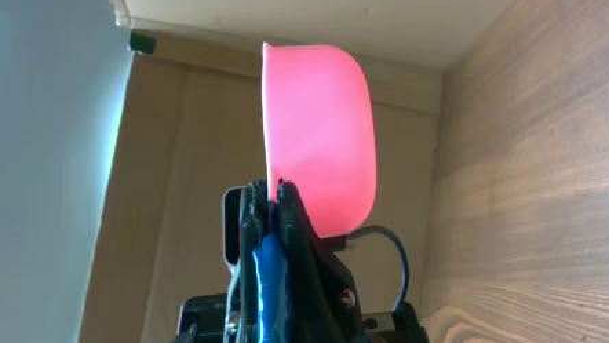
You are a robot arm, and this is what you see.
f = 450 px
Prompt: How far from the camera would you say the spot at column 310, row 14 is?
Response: About 0.952 meters.

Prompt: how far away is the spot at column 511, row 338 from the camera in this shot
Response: About 0.661 meters.

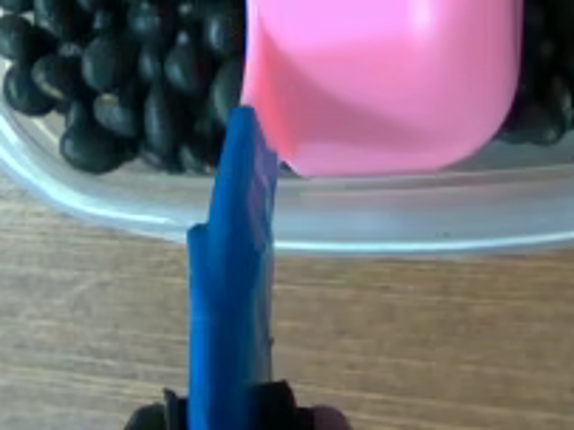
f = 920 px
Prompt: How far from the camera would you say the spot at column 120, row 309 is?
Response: About 0.244 meters.

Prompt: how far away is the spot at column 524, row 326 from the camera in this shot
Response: About 0.218 meters.

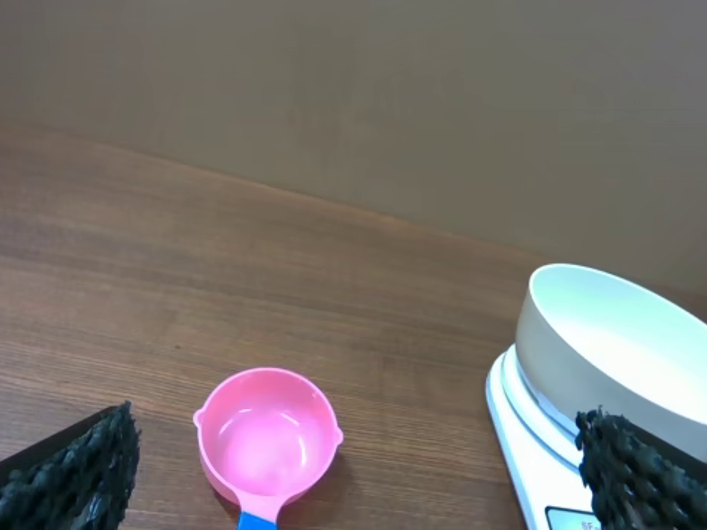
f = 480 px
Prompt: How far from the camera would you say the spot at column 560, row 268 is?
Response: About 0.373 meters.

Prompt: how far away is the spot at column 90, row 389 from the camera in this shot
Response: About 0.287 meters.

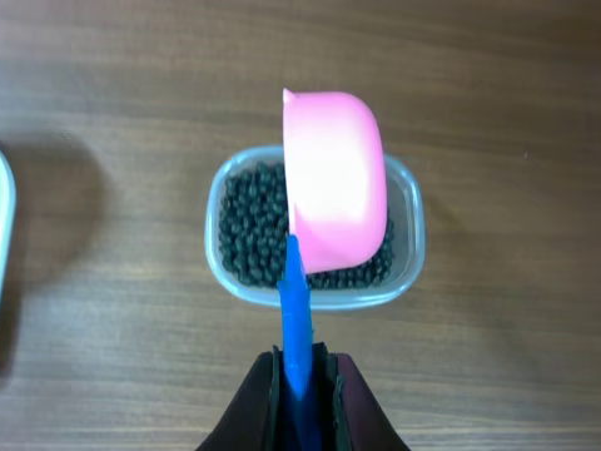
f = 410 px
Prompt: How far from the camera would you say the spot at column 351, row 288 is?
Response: About 0.323 meters.

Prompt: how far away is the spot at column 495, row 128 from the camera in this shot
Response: About 0.413 meters.

